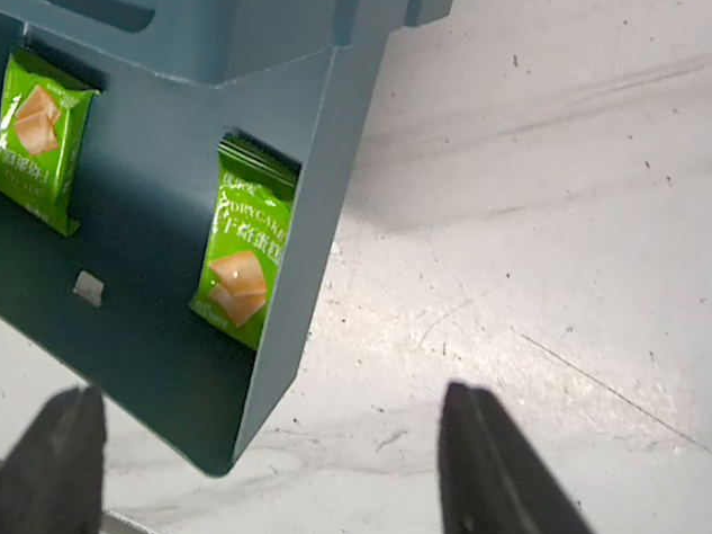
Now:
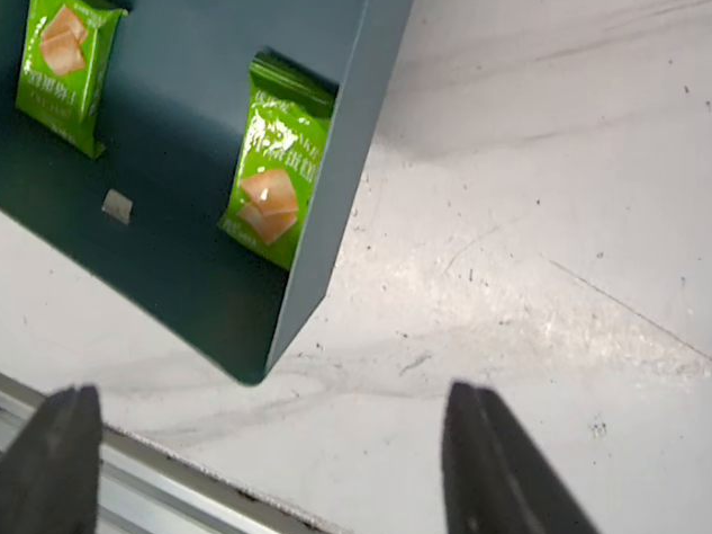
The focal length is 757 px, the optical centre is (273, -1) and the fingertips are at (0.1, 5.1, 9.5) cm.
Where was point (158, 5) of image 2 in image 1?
[129, 85]
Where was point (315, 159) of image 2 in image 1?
[281, 241]
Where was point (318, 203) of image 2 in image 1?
[285, 283]
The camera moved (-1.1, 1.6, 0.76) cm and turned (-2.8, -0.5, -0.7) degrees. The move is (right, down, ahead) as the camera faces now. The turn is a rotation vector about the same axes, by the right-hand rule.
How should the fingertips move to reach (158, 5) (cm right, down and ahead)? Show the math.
In image 1: (129, 85)
Lens distortion: small, but non-square pixels can throw off triangulation
Depth by eye ≈ 34.5 cm
Right of the camera = (x - centre x) · depth / focal length = (158 - 273) · 34.5 / 757 = -5.2 cm
Down from the camera = (y - centre y) · depth / focal length = (5 - (-1)) · 34.5 / 757 = 0.3 cm
Offset = (right, down, depth) - fingertips = (-5.2, 0.3, 34.5) - (0.1, 5.1, 9.5) = (-5.3, -4.8, 25.0) cm
Between the fingers? no
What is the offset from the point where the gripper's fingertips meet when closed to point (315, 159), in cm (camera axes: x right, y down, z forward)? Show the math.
In image 1: (281, 241)
Lens distortion: small, but non-square pixels can throw off triangulation
Depth by eye ≈ 29.5 cm
Right of the camera ≈ 1.6 cm
Down from the camera ≈ 5.8 cm
Offset = (right, down, depth) - fingertips = (1.6, 5.8, 29.5) - (0.1, 5.1, 9.5) = (1.5, 0.7, 20.0) cm
Between the fingers? no
